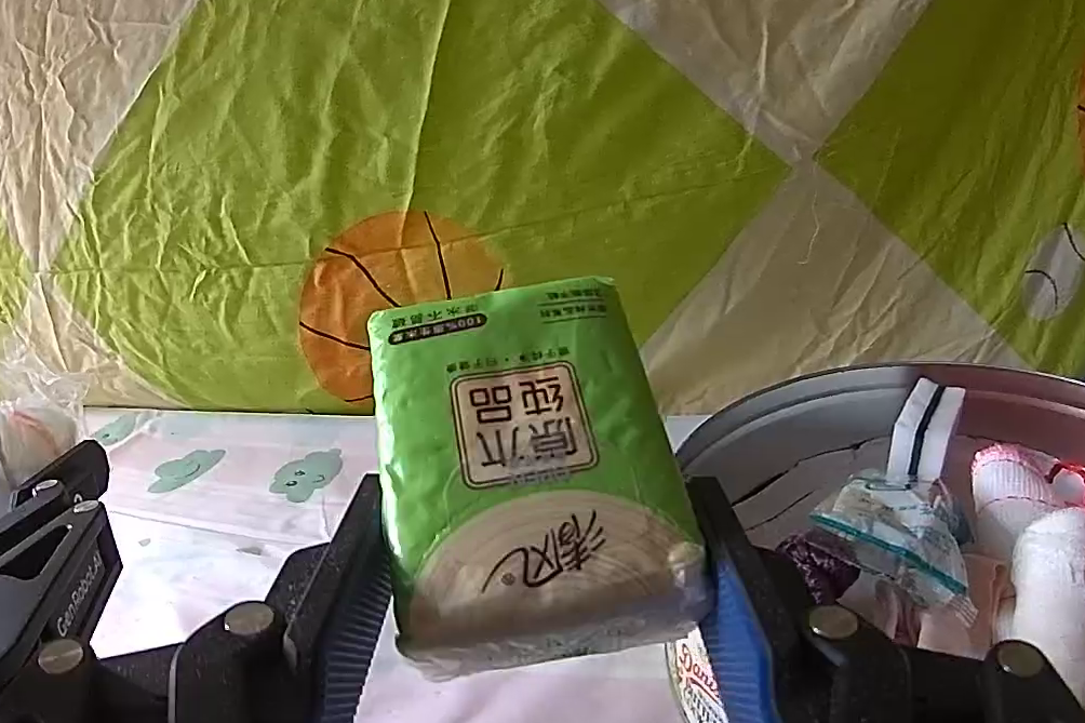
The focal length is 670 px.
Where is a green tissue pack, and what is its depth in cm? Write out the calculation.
Location: (530, 473)
Edges: (381, 499), (672, 453)
Size in the image = √((672 - 381)² + (499 - 453)²) = 295 px
Real size ≈ 4.7 cm
Depth = focal length · real size / size in the image = 670 · 4.7 / 295 = 10.7 cm
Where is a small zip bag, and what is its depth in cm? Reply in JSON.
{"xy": [895, 526], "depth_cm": 18.9}
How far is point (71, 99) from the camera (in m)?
0.39
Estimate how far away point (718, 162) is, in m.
0.37
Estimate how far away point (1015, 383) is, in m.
0.29
